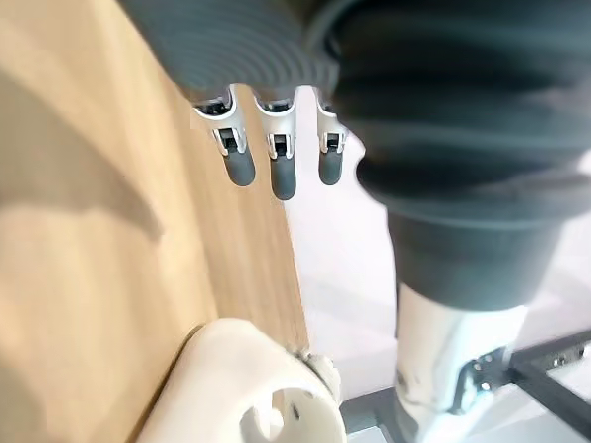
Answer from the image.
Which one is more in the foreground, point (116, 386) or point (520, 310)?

It looks like point (520, 310) is nearer.

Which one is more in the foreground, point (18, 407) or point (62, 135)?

It looks like point (18, 407) is nearer.

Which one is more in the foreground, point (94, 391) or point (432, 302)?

It looks like point (432, 302) is nearer.

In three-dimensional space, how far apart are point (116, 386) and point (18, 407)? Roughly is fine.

Looks like 0.03 m.

